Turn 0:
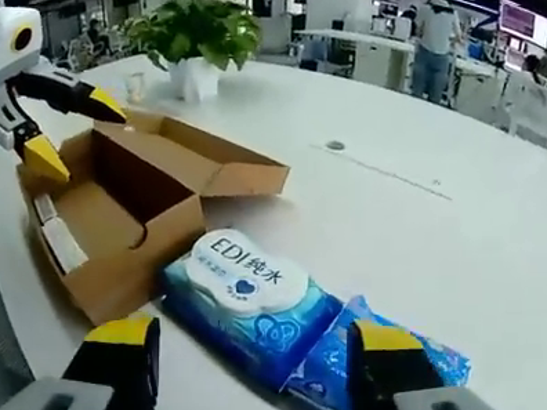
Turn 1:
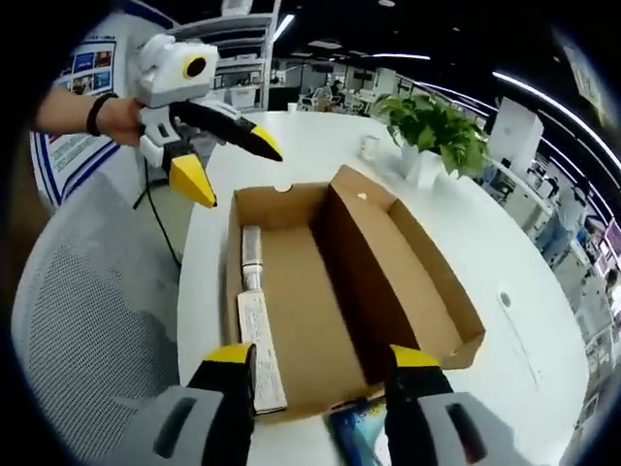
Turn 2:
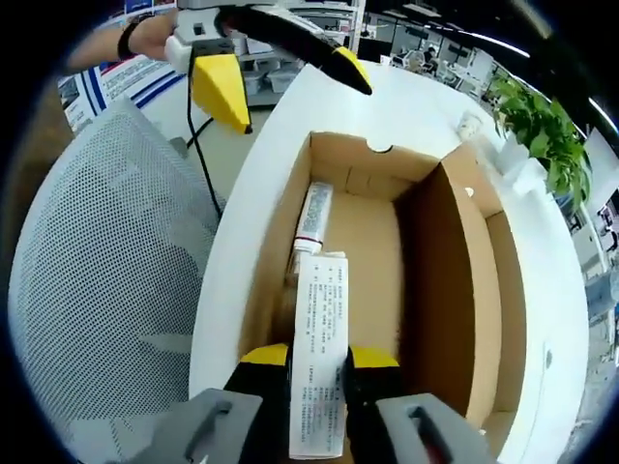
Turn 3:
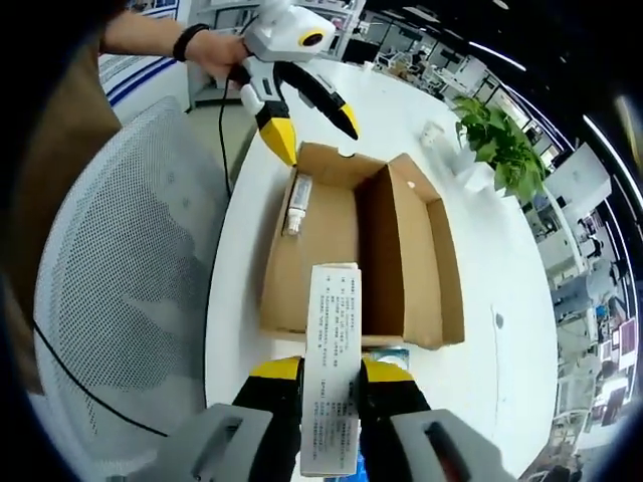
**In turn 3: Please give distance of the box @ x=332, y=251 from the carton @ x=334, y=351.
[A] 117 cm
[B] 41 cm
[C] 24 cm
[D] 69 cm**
[C]

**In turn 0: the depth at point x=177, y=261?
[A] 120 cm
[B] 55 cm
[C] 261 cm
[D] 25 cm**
[D]

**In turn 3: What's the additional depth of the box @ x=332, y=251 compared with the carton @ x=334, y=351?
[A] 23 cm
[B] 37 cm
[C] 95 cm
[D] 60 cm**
[A]

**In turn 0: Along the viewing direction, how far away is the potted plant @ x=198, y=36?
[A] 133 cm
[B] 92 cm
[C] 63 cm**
[C]

